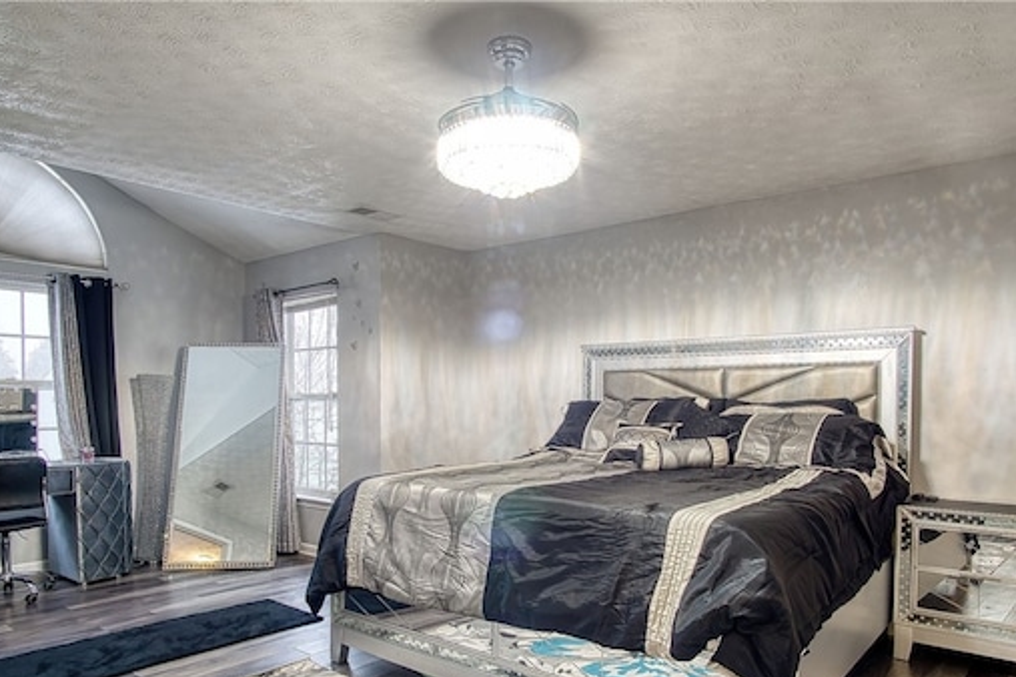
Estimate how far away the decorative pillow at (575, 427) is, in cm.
441.0
